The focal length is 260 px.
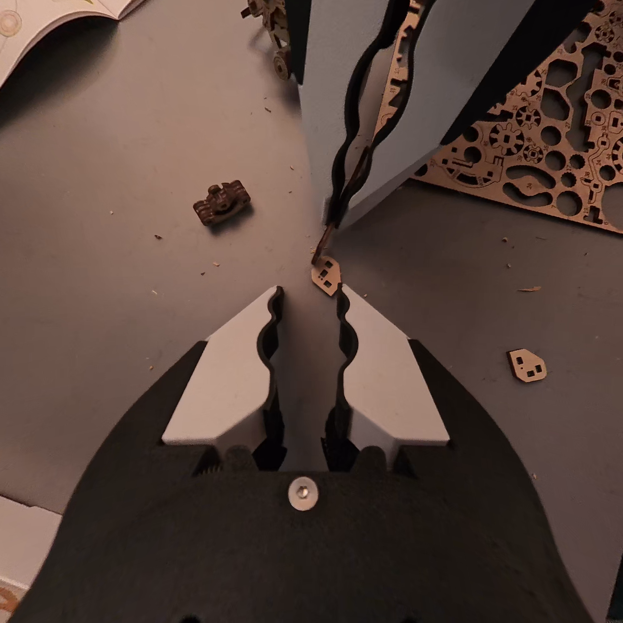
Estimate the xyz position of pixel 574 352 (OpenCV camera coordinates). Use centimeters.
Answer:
(15.8, 2.5, 15.7)

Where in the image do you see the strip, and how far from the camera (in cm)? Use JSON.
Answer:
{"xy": [322, 246], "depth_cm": 15.0}

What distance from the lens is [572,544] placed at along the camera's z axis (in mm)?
147

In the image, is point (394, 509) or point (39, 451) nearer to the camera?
point (394, 509)

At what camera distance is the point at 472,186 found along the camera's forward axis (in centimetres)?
16.1

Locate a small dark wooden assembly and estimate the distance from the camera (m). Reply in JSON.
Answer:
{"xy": [222, 202], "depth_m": 0.144}

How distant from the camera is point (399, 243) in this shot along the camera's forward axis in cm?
16.2

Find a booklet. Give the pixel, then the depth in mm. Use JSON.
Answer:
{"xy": [50, 20], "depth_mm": 150}

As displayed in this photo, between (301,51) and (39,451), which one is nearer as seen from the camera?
(301,51)

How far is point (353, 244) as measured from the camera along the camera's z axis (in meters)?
0.161

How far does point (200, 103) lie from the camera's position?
166mm

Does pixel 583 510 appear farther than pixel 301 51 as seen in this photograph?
Yes

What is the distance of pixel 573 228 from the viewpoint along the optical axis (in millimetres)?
164

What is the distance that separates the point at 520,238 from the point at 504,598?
183 mm

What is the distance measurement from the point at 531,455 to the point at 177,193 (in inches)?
10.29

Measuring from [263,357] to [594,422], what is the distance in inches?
7.88

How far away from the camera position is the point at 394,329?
3.91 inches

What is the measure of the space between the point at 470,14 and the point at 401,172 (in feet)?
0.150

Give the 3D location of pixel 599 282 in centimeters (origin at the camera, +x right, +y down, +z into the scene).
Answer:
(17.8, -1.8, 16.2)

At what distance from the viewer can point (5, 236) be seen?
0.509ft

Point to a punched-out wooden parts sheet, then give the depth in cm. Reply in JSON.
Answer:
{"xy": [539, 134], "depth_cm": 16.5}

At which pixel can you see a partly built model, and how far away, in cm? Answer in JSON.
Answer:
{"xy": [276, 40], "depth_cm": 16.0}
